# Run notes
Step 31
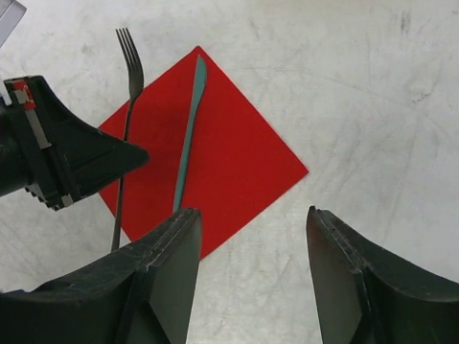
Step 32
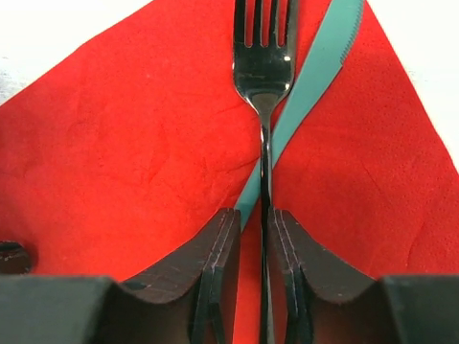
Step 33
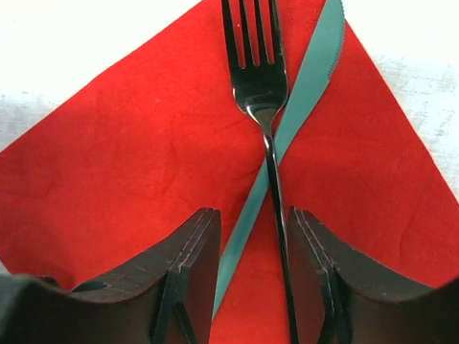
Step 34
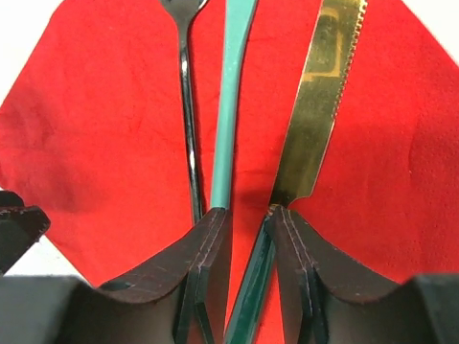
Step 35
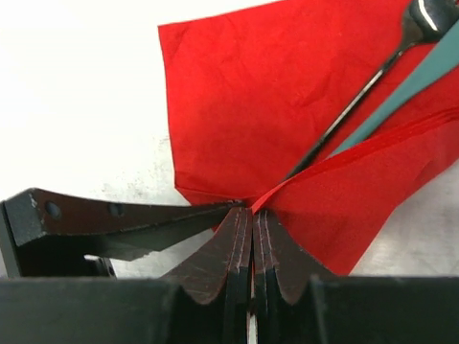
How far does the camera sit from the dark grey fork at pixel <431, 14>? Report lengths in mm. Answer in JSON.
{"answer_mm": 168}

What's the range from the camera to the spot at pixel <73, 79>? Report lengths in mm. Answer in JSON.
{"answer_mm": 289}

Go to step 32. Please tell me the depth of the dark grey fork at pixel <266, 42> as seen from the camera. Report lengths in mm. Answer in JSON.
{"answer_mm": 140}

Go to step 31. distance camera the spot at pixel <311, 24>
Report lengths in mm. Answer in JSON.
{"answer_mm": 423}

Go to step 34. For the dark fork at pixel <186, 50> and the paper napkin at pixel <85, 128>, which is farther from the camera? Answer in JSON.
{"answer": "paper napkin"}

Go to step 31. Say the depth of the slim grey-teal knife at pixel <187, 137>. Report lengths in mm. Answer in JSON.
{"answer_mm": 429}

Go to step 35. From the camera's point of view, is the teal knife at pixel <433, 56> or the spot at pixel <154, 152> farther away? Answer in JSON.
{"answer": "spot at pixel <154, 152>"}

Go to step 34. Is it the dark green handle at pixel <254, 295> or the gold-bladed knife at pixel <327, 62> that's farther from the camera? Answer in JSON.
{"answer": "dark green handle"}

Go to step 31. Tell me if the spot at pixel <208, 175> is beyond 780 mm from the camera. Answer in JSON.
{"answer": false}

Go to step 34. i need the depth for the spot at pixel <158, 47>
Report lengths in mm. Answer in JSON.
{"answer_mm": 154}

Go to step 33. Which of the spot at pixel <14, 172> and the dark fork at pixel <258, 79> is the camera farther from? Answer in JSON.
{"answer": "spot at pixel <14, 172>"}

